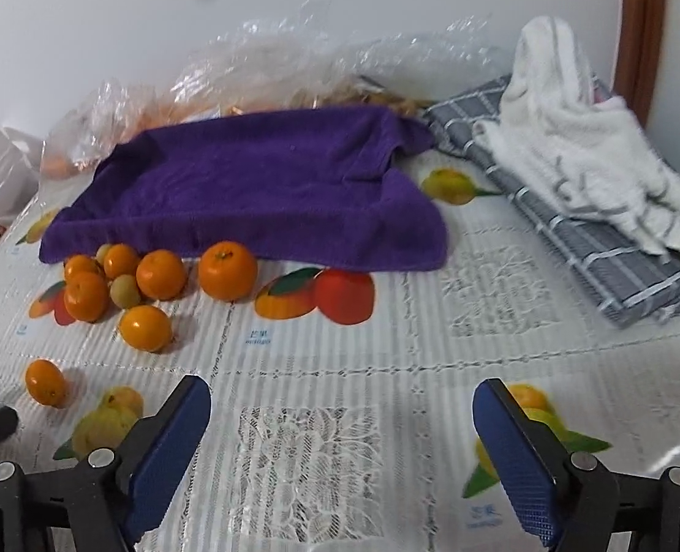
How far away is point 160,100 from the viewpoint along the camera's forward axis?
0.457m

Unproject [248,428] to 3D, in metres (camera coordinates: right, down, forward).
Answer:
(-0.051, 0.084, 0.192)

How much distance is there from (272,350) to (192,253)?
0.399 feet

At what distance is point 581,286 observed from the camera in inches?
9.30

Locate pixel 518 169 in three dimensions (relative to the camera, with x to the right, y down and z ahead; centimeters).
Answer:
(15.3, -9.2, 28.8)

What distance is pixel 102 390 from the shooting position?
213 millimetres

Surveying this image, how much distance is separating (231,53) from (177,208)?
0.832ft

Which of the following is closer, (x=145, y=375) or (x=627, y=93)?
(x=145, y=375)

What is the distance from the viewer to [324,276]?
10.59 inches

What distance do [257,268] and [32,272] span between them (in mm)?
282

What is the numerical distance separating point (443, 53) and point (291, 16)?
19.8 centimetres

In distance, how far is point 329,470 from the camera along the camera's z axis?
173mm

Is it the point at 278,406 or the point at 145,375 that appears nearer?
the point at 278,406

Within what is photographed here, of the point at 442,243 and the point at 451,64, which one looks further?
the point at 451,64

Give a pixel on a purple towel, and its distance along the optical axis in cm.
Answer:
[260, 182], 35.9 cm

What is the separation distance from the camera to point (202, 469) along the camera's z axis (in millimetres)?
175

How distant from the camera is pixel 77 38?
42.8cm

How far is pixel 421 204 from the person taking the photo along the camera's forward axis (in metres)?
0.261

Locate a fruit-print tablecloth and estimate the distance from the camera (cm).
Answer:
(334, 445), 18.2 cm
